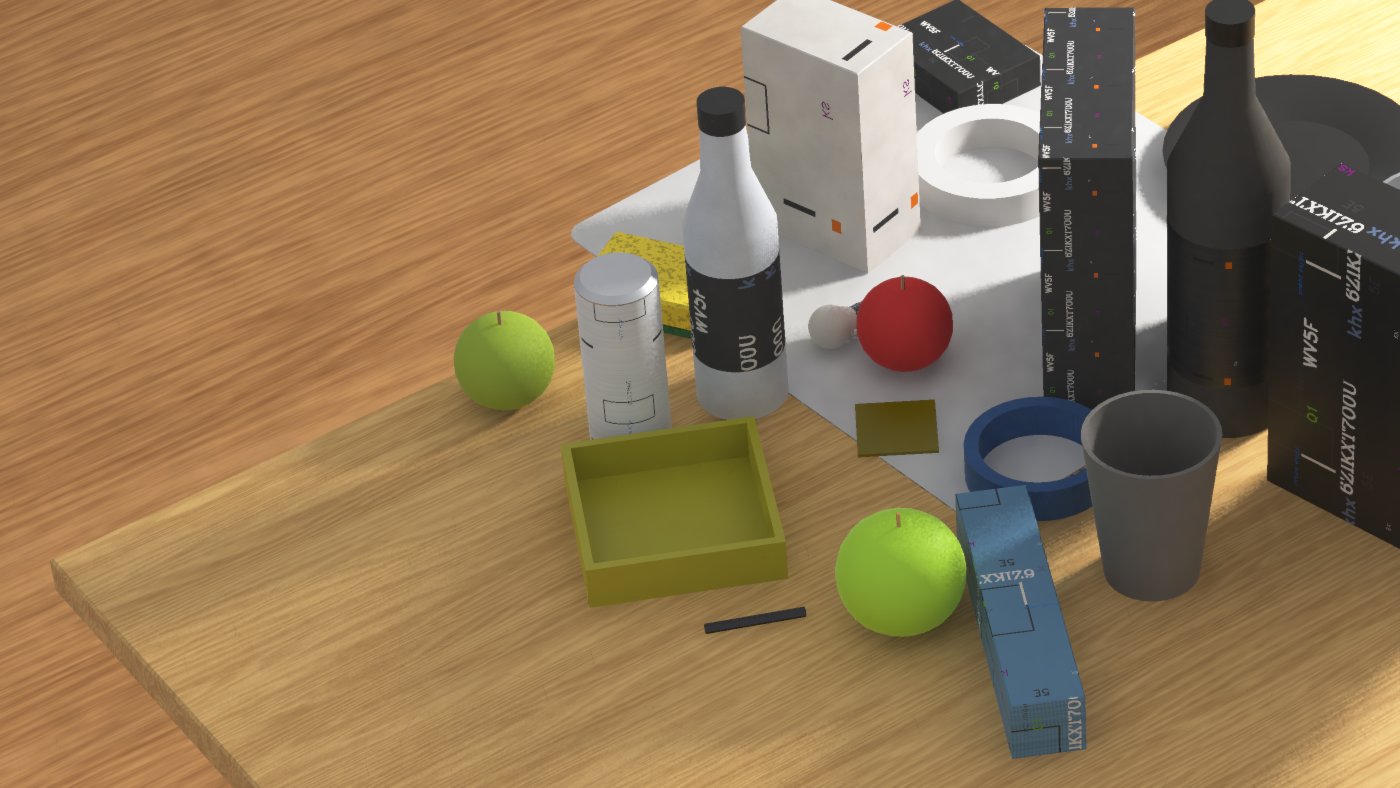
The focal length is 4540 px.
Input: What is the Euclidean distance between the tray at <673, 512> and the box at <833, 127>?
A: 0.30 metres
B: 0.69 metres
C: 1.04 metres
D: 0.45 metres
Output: A
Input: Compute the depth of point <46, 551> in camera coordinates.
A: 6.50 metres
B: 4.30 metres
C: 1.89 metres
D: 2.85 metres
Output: B
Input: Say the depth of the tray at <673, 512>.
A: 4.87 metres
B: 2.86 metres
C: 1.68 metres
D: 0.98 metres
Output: B
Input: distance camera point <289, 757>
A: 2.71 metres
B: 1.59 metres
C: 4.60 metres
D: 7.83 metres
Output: A
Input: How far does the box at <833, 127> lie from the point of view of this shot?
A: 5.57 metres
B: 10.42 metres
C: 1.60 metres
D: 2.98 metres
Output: D
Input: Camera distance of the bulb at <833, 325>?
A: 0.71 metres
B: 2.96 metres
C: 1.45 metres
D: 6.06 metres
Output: B
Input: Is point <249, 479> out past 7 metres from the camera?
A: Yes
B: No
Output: B
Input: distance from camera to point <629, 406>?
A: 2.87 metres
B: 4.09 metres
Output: A
